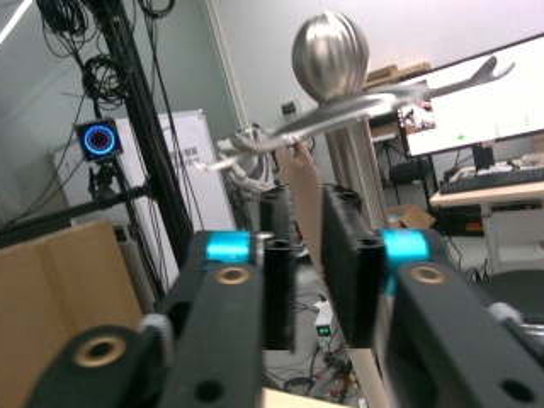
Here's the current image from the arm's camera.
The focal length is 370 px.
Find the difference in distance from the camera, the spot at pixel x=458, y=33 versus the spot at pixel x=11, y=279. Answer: 2.8 feet.
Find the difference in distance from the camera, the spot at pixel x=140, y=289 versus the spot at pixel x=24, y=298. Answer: 1.5 feet.
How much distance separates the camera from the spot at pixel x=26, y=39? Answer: Its depth is about 8.3 feet.
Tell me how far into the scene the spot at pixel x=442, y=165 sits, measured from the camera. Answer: The camera is 8.7 feet from the spot at pixel x=442, y=165.
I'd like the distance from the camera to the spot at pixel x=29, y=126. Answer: Depth: 8.2 feet.
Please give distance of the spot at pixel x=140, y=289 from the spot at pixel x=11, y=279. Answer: About 2.1 feet apart.
